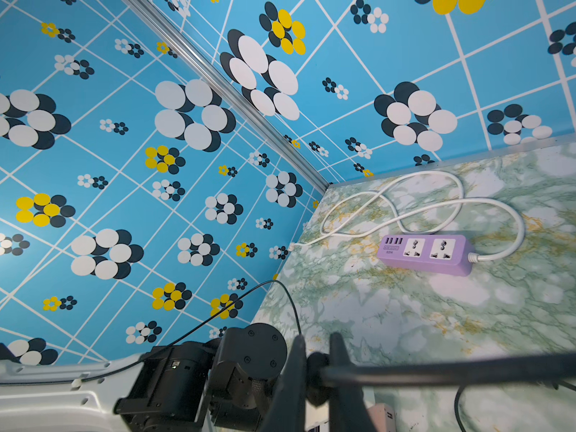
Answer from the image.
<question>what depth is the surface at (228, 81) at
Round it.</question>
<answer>Depth: 78cm.</answer>
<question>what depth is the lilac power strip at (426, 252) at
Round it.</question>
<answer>Depth: 37cm.</answer>
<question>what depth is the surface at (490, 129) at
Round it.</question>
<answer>Depth: 42cm.</answer>
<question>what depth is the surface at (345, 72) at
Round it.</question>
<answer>Depth: 52cm.</answer>
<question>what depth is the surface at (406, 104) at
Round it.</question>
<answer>Depth: 49cm.</answer>
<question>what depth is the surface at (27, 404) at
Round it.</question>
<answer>Depth: 27cm.</answer>
